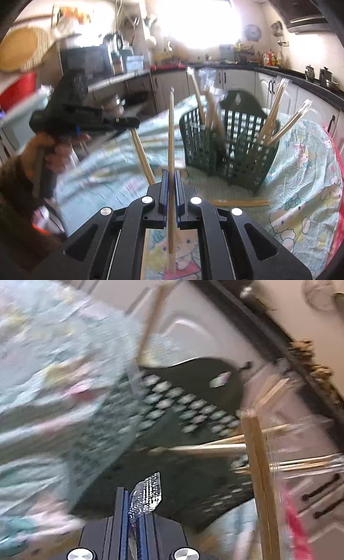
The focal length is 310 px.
The surface at column 111, row 365 and the black countertop seen at column 220, row 288 differ in depth, and the closer of them is the surface at column 111, row 365.
From the lens, the surface at column 166, row 405 is about 28.4 cm away.
In this image, the depth of the surface at column 181, row 496 is roughly 28.0 cm.
Measured in 3D, the distance from the black countertop seen at column 220, row 288 to the surface at column 291, row 452 is 51.0 cm.
The photo places the surface at column 215, row 301 at a depth of 86.5 cm.
From the viewpoint of this photo, the surface at column 94, row 511 is 26.1 cm away.
